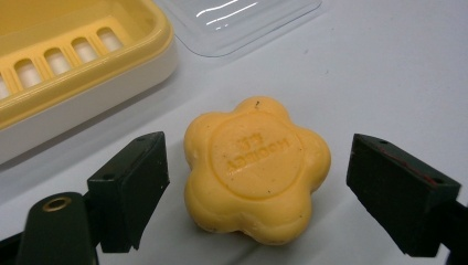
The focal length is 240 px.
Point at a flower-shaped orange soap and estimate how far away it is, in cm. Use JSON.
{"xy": [256, 168], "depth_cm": 9.1}
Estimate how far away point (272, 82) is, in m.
0.158
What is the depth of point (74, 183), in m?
0.122
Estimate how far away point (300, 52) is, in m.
0.172
